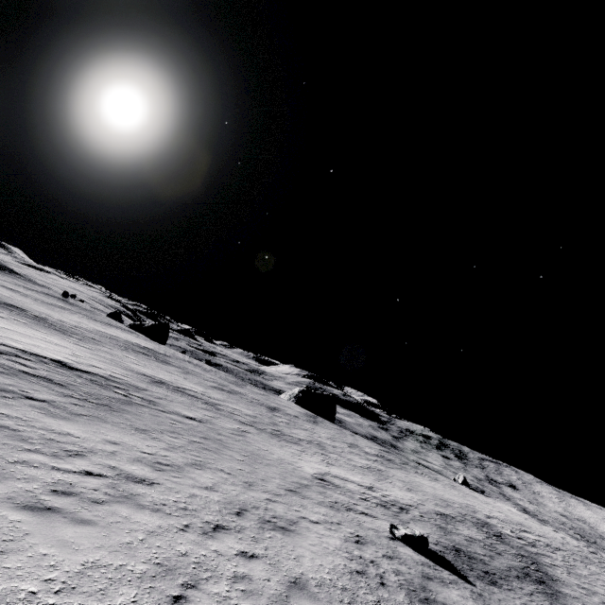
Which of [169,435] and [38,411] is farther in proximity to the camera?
[169,435]

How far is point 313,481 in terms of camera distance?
15391 millimetres

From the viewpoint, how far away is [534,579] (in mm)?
14500

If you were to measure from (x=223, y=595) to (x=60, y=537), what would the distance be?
2.79 m

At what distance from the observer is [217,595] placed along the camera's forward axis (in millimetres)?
4977

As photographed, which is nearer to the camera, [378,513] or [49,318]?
[378,513]

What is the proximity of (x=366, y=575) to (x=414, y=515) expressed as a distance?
1161 cm

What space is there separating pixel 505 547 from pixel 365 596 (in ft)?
59.1

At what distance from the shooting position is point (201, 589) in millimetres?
4953

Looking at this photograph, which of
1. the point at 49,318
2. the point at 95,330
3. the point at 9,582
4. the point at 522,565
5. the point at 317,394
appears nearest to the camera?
the point at 9,582

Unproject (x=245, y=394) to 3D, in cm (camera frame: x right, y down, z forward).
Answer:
(-849, 1368, 4491)

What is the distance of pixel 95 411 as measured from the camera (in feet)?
38.5

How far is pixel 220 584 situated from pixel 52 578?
2.59m

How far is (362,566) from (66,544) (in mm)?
7349

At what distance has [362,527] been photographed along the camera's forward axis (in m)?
11.6

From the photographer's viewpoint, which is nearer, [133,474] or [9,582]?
[9,582]

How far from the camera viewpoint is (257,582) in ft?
18.8

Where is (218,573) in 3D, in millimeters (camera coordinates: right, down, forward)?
(-1532, 4959, 5539)

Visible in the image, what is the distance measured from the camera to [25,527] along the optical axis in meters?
4.69

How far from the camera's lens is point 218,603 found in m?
4.80

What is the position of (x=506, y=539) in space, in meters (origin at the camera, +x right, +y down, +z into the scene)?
(14.16, 16.46, 21.03)

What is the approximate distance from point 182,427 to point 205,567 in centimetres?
1032

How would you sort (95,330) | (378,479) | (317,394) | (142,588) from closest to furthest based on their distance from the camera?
(142,588)
(378,479)
(95,330)
(317,394)
